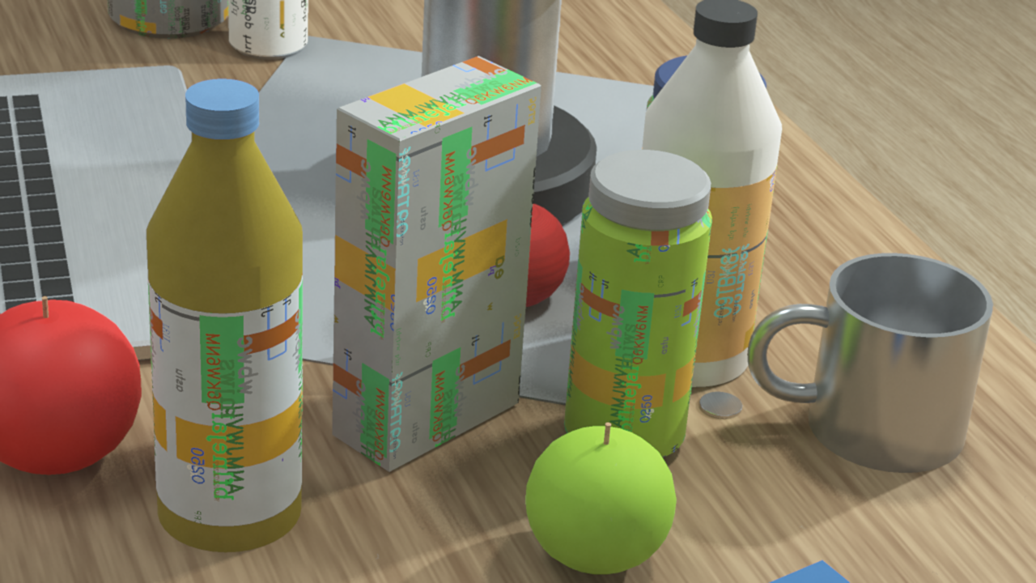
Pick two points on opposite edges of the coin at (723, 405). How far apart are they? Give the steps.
Physical size ≈ 2.2 cm
Edge pixels: (699, 405), (741, 405)
Size in pixels = 741 - 699 = 42 px
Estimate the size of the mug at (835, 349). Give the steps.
Physical size ≈ 11.1 cm
Edge pixels: (753, 332), (978, 379)
Size in pixels = √((978 - 753)² + (379 - 332)²) = 230 px
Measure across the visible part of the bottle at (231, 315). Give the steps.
Physical size ≈ 6.5 cm
Edge pixels: (149, 315), (302, 315)
Size in pixels = 302 - 149 = 153 px
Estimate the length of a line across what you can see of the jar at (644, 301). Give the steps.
Physical size ≈ 5.9 cm
Edge pixels: (576, 293), (700, 308)
Size in pixels = √((700 - 576)² + (308 - 293)²) = 125 px
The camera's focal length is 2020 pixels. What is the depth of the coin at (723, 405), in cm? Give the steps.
Distance from the camera = focal length × physical size / size in pixels = 2020 × 2.2 / 42 = 105.8 cm
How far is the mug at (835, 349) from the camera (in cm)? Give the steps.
Distance from the camera = focal length × physical size / size in pixels = 2020 × 11.1 / 230 = 97.5 cm
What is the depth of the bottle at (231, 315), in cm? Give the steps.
Distance from the camera = focal length × physical size / size in pixels = 2020 × 6.5 / 153 = 85.8 cm
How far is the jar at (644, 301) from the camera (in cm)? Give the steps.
Distance from the camera = focal length × physical size / size in pixels = 2020 × 5.9 / 125 = 95.3 cm
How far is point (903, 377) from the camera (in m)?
0.967
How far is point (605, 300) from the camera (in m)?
0.936
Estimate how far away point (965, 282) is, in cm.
100.8
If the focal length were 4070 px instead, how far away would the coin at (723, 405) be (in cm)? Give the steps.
Distance from the camera = focal length × physical size / size in pixels = 4070 × 2.2 / 42 = 213.2 cm
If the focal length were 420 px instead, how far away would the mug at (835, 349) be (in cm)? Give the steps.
Distance from the camera = focal length × physical size / size in pixels = 420 × 11.1 / 230 = 20.3 cm
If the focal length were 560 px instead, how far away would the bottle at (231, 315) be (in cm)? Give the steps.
Distance from the camera = focal length × physical size / size in pixels = 560 × 6.5 / 153 = 23.8 cm
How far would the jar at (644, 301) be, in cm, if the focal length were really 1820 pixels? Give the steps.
Distance from the camera = focal length × physical size / size in pixels = 1820 × 5.9 / 125 = 85.9 cm
